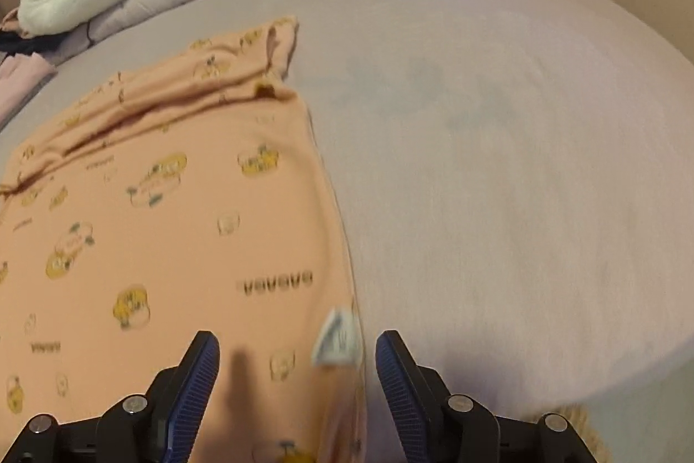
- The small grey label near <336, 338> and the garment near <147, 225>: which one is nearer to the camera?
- The small grey label, by the look of it.
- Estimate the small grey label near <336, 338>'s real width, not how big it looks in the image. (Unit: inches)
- 0.7 inches or so.
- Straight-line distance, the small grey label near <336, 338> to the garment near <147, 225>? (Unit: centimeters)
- 13.3 centimeters
